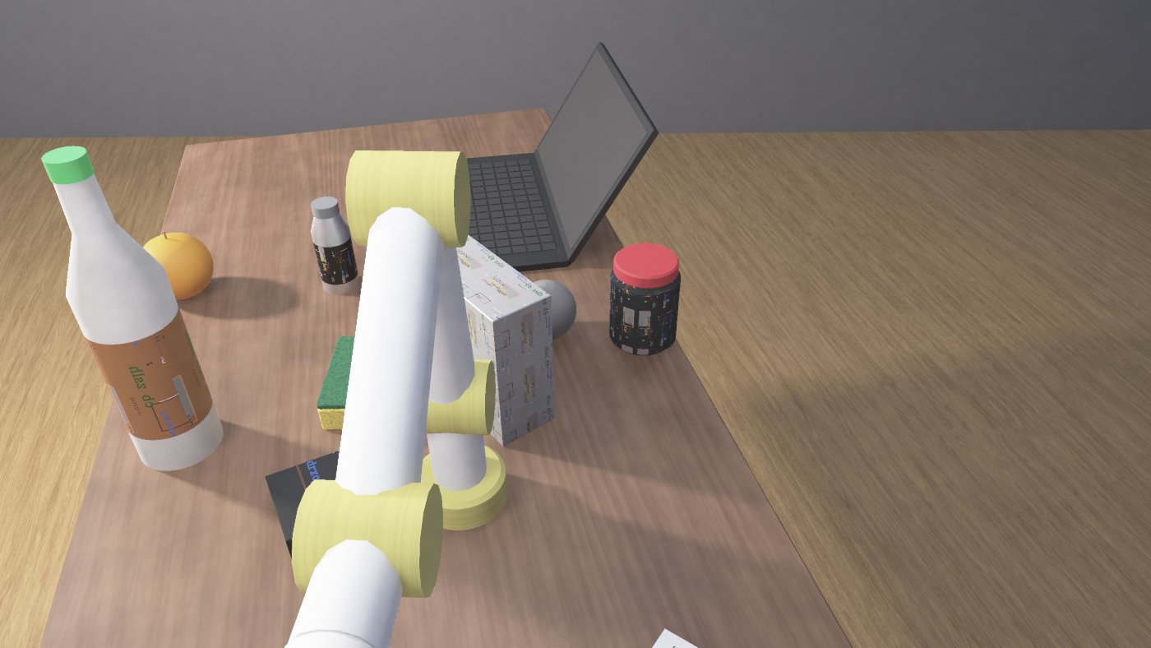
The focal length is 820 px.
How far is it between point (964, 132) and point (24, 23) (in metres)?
3.82

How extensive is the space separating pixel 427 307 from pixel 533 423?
0.34 meters

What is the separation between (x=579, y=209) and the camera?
1055 mm

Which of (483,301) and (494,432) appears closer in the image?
(483,301)

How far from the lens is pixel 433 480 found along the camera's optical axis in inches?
27.92

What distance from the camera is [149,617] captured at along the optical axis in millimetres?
644

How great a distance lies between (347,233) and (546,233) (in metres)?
0.26

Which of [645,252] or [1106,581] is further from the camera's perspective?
[1106,581]

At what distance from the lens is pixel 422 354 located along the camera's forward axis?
0.47 m

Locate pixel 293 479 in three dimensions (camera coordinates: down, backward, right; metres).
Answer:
(0.135, -0.720, -0.247)

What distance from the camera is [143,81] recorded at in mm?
3354

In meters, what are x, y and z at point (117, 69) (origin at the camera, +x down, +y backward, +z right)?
(-1.026, -3.325, -1.849)

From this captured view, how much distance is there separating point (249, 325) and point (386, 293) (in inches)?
21.42

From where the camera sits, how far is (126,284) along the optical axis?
0.66 m

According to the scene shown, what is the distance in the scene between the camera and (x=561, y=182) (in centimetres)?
113.7

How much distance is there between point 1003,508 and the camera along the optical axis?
1.86 meters

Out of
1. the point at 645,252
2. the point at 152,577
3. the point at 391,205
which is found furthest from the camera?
the point at 645,252
